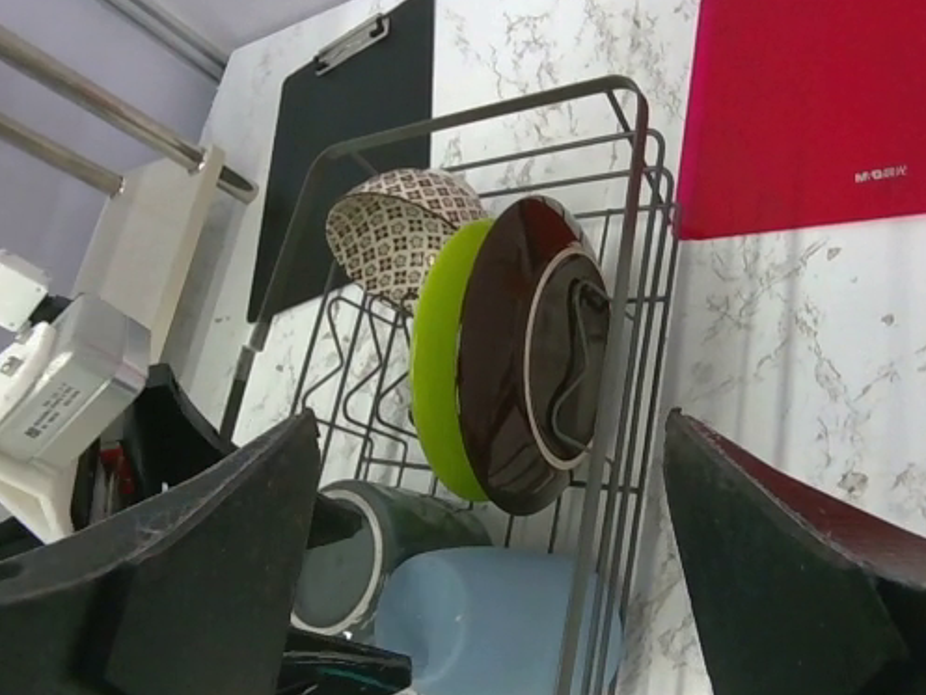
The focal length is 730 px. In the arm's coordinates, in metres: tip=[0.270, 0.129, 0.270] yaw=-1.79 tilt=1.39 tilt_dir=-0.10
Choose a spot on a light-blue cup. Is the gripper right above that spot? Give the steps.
Light-blue cup: at (476, 613)
Spot straight below the gripper: (806, 586)
Offset right in the image ~ -0.100 m
Offset up in the image ~ -0.015 m
Image right, in the arm's axes = (cos(yaw), sin(yaw)) = (cos(-1.79), sin(-1.79)) = (-0.217, -0.976)
Image up, in the arm's axes = (-sin(yaw), cos(yaw)) = (0.976, -0.217)
Move = offset right * image right + offset up * image up = -0.100 * (-0.217, -0.976) + (-0.015) * (0.976, -0.217) = (0.007, 0.101) m
Goal = tip + move = (0.270, 0.129) + (0.007, 0.101) = (0.277, 0.230) m
Length of the move = sqrt(0.007**2 + 0.101**2) = 0.101 m
Lined up (within 0.02 m)? 0.101 >= 0.02, so no
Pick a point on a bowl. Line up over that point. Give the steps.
Bowl: at (388, 228)
Spot straight below the gripper: (806, 586)
Offset right in the image ~ -0.190 m
Offset up in the image ~ 0.225 m
Image right, in the arm's axes = (cos(yaw), sin(yaw)) = (cos(-1.79), sin(-1.79)) = (-0.217, -0.976)
Image up, in the arm's axes = (-sin(yaw), cos(yaw)) = (0.976, -0.217)
Move = offset right * image right + offset up * image up = -0.190 * (-0.217, -0.976) + 0.225 * (0.976, -0.217) = (0.261, 0.137) m
Goal = tip + move = (0.270, 0.129) + (0.261, 0.137) = (0.531, 0.266) m
Length of the move = sqrt(0.261**2 + 0.137**2) = 0.295 m
Lined up to begin with (within 0.02 m)? 0.295 >= 0.02, so no
